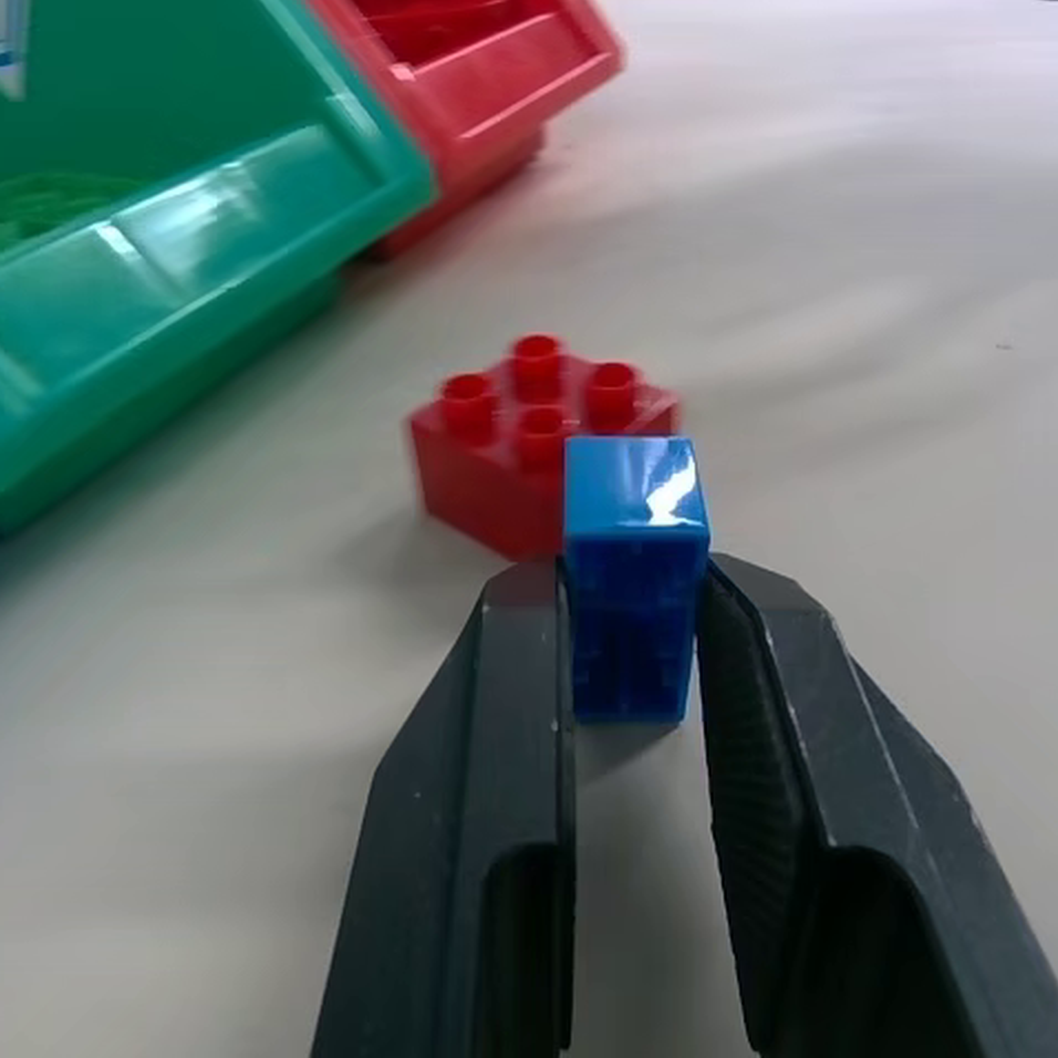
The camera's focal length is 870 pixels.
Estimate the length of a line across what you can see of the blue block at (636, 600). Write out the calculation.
Actual size ~ 3.7 cm
Opposite edges: (636, 437), (636, 722)
Apparent size = 722 - 437 = 285 px
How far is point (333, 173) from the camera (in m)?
0.20
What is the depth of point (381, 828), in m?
0.06
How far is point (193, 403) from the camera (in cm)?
20.0
